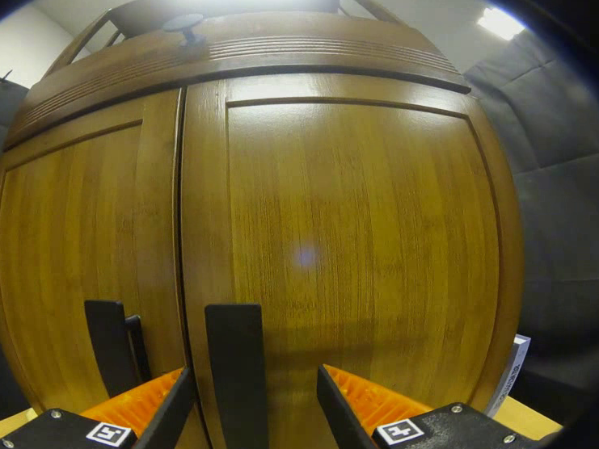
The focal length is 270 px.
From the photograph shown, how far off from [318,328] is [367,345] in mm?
37

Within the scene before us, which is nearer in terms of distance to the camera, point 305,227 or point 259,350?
point 259,350

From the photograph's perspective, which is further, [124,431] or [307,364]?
[307,364]

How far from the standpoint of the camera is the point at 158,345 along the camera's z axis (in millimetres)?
134

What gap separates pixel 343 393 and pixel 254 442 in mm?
81

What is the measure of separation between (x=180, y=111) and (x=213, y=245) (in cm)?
11.9

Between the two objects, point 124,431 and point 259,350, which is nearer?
point 124,431

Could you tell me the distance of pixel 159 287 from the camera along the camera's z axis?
0.14 m

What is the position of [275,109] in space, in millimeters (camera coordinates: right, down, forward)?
(-14, -95, 170)

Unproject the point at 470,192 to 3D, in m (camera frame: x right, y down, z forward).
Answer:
(0.133, -0.032, 0.168)

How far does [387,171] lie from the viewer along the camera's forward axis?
0.550ft

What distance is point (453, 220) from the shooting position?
0.540 ft

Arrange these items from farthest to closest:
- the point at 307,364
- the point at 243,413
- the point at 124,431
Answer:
the point at 307,364 > the point at 243,413 > the point at 124,431

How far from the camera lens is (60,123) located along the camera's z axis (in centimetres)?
15.5

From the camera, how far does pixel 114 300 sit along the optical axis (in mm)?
136

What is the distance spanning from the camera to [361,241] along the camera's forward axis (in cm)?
15.9

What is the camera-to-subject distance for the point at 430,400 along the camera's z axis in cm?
14.4

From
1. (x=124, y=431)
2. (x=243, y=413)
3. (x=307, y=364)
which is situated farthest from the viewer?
(x=307, y=364)

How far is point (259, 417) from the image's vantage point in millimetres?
113

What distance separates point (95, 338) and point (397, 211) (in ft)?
0.68

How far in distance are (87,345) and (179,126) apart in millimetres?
203

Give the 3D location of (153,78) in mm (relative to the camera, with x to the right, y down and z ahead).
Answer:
(-116, -150, 164)

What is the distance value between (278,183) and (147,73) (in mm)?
171
